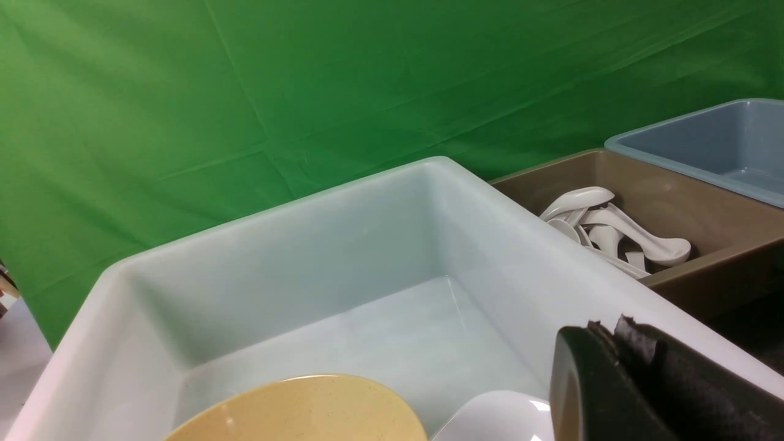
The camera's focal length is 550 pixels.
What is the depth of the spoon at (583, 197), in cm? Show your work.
True size ≈ 7.7 cm
Edges: (545, 209), (609, 190)
Size in pixels = √((609 - 545)² + (209 - 190)²) = 67 px
Depth = focal length · true size / size in pixels = 550 · 7.7 / 67 = 63.2 cm
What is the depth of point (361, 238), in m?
0.630
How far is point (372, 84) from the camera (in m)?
0.611
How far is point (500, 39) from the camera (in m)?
0.626
